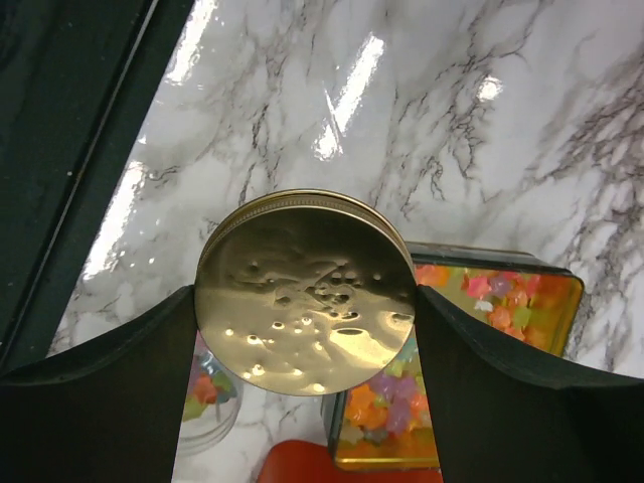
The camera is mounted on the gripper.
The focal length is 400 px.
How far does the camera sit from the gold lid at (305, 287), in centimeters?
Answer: 14.1 cm
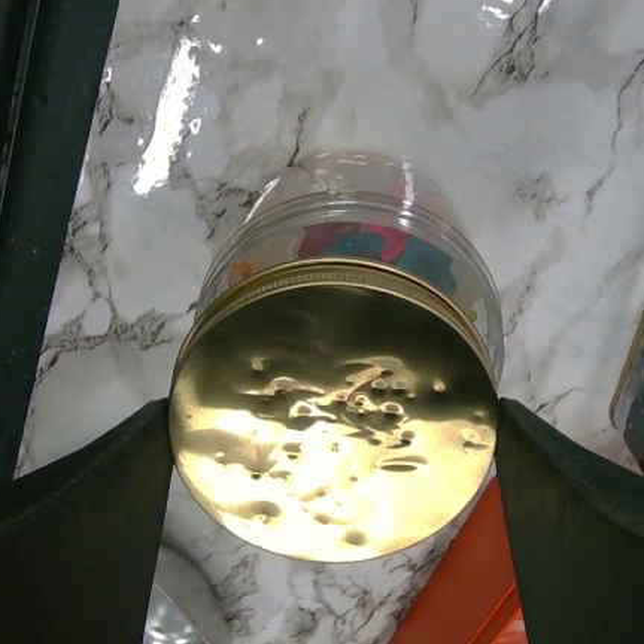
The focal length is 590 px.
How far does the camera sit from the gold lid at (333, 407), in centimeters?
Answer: 13.6 cm
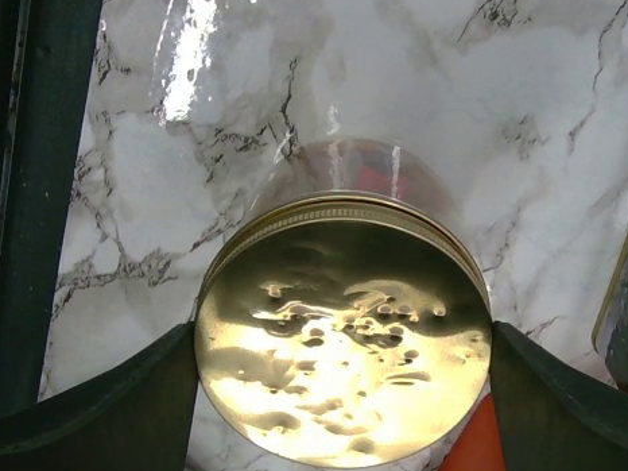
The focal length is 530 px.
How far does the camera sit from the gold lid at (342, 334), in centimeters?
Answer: 13.7 cm
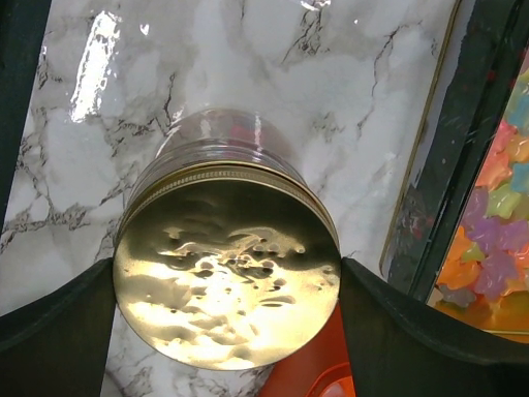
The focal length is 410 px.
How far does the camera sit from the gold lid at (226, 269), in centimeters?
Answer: 13.8 cm
